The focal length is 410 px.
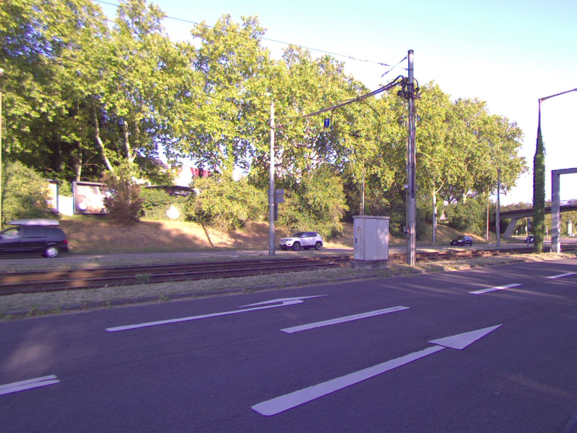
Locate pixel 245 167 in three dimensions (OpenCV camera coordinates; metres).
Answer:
(-4.88, -5.43, 47.36)

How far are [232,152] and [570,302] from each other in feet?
118

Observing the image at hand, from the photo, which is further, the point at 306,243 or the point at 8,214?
the point at 306,243

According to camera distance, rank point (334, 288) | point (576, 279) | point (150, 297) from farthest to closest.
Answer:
point (576, 279) → point (334, 288) → point (150, 297)

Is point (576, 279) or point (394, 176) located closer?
point (576, 279)

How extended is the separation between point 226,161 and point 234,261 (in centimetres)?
2386

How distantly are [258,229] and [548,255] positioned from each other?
27238 millimetres

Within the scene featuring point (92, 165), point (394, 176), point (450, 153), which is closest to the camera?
point (92, 165)

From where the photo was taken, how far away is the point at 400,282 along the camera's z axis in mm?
10994

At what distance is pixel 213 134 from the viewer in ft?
112

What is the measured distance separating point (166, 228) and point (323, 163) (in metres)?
23.3

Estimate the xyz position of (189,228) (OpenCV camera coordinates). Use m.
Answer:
(-9.07, 1.07, 38.36)

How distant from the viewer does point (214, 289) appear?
9.24 m

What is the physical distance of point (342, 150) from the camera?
51764 millimetres

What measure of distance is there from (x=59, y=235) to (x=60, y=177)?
17.0 meters

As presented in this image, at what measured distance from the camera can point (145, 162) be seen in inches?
1720

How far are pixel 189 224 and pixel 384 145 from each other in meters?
32.7

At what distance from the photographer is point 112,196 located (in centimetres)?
3455

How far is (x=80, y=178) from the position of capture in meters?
38.0

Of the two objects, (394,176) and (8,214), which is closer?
(8,214)

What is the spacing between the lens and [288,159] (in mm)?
52661

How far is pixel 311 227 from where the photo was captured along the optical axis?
45.7 m

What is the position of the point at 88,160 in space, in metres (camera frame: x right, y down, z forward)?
(-19.56, -5.33, 42.03)
